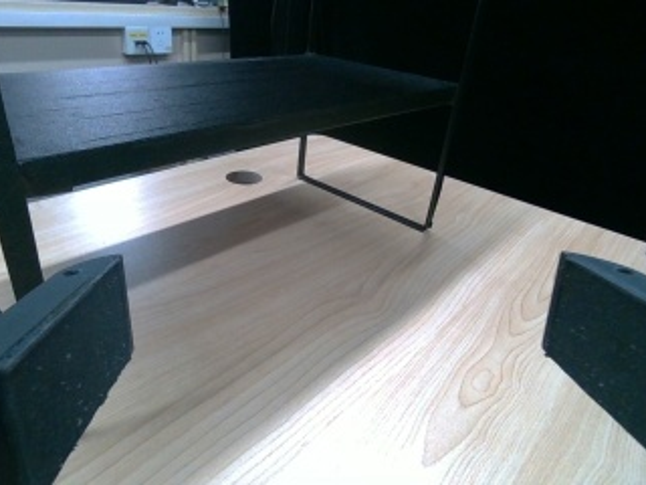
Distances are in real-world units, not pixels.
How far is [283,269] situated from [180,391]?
17.7 cm

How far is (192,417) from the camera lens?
0.27 m

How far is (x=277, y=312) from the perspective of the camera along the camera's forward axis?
0.38 metres

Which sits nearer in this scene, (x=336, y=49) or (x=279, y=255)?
(x=279, y=255)

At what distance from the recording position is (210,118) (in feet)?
0.87

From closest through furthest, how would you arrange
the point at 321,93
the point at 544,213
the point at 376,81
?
the point at 321,93 → the point at 376,81 → the point at 544,213

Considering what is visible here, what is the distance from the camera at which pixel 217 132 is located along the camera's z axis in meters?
0.25

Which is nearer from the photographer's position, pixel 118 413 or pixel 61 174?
pixel 61 174

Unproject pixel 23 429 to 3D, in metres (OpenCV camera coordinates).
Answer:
(-0.040, 0.025, 0.056)

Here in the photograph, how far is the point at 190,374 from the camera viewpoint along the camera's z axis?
0.998ft

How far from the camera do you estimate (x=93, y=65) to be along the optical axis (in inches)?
56.90

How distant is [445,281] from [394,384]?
0.17m

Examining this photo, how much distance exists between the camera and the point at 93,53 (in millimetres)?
1429

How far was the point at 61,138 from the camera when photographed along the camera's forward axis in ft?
0.67

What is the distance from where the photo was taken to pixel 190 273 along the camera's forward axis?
41.2 centimetres

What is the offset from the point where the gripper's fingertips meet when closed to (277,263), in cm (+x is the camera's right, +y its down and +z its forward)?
(-4.8, 1.4, 33.5)

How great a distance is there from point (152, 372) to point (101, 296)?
9.83 inches

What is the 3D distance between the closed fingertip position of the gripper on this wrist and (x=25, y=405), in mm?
72

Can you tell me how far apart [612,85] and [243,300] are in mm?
1033

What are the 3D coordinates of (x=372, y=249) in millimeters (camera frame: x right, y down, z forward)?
(54, 8, 500)

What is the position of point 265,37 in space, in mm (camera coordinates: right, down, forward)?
(-205, -724, 1535)

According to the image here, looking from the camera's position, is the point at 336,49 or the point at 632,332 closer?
the point at 632,332

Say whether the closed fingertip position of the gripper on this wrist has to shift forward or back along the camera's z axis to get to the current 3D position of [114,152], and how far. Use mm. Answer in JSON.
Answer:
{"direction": "forward", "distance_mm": 91}

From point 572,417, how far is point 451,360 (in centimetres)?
8.7

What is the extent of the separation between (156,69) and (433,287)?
0.34 metres

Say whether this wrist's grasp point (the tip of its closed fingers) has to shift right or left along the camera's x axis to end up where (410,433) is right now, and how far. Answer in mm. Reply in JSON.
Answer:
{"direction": "right", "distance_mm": 56}

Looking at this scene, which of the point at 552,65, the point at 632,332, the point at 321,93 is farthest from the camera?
the point at 552,65
